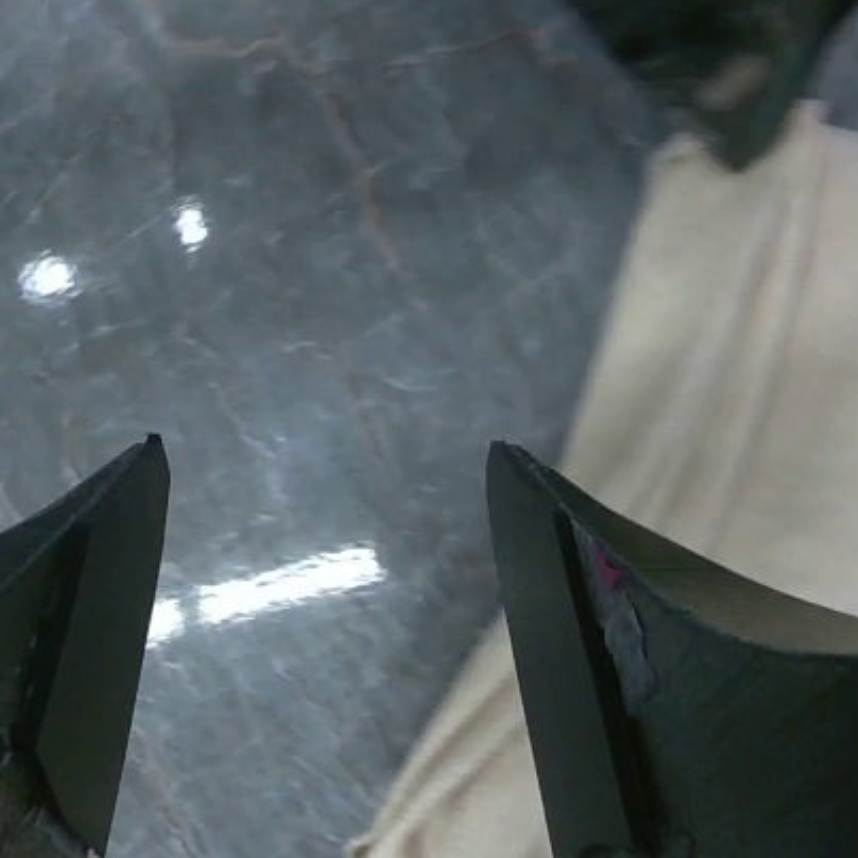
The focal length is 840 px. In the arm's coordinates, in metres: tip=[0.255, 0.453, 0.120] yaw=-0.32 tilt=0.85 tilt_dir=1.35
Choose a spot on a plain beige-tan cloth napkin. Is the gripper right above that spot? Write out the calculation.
Plain beige-tan cloth napkin: pixel (801, 409)
Spot straight below the gripper: (371, 410)
Gap right in the image ≈ 0.120 m
Gap up in the image ≈ 0.001 m
Image right, in the arm's axes = (cos(yaw), sin(yaw)) = (cos(-0.32), sin(-0.32)) = (0.949, -0.315)
Image up, in the arm's axes = (-sin(yaw), cos(yaw)) = (0.315, 0.949)
Move = gap right × image right + gap up × image up = 0.120 × (0.949, -0.315) + 0.001 × (0.315, 0.949) = (0.114, -0.037) m
Goal = tip + move = (0.255, 0.453) + (0.114, -0.037) = (0.369, 0.416) m
Distance to move = √(0.114² + (-0.037)²) = 0.120 m
Lined up (within 0.02 m)? 0.120 ≥ 0.02, so no
